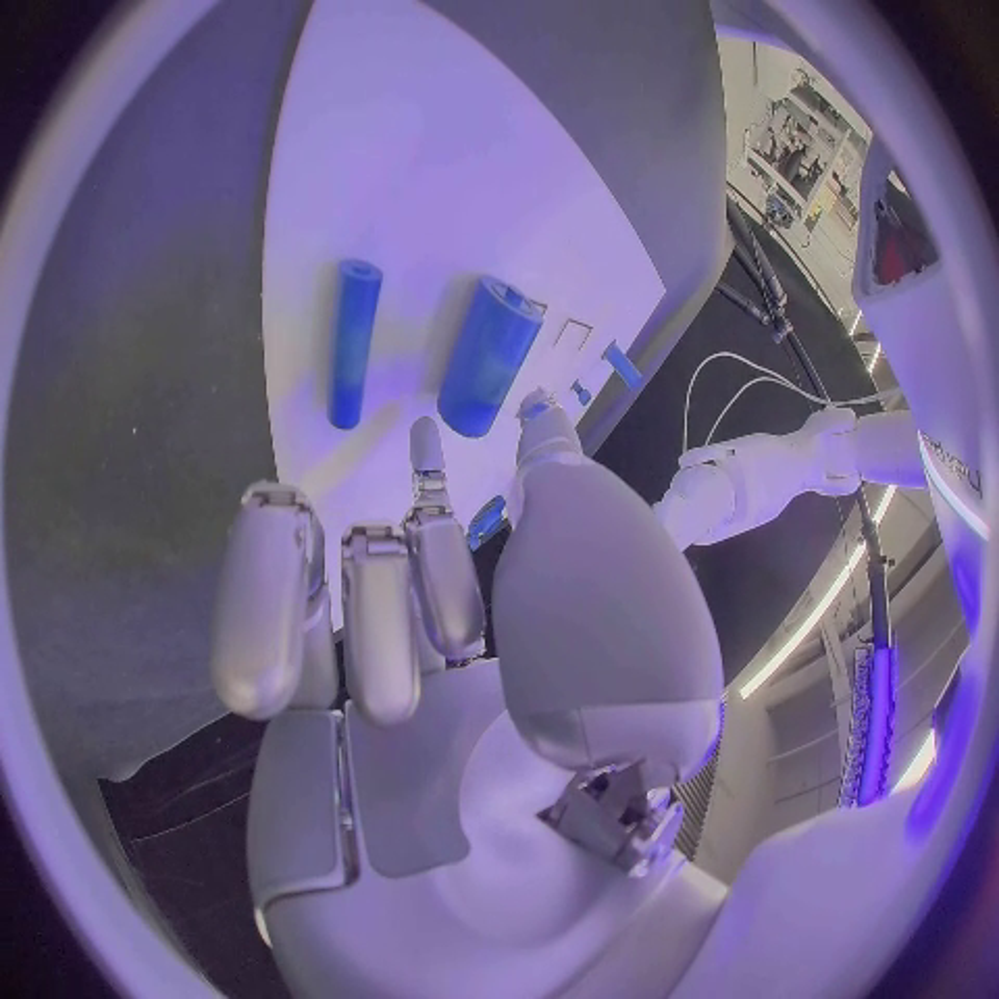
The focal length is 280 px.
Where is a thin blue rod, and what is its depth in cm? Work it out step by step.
Pixel: (354, 340)
Opposite edges: (344, 430), (361, 260)
Size in the image = √((361 − 344)² + (430 − 260)²) = 171 px
Actual size ≈ 5.1 cm
Distance from the camera = focal length × actual size / size in the image = 280 × 5.1 / 171 = 8.4 cm
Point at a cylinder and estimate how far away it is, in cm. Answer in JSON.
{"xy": [498, 352], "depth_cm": 11.2}
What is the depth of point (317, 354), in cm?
8.7
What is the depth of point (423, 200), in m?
0.073
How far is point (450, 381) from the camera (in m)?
0.128
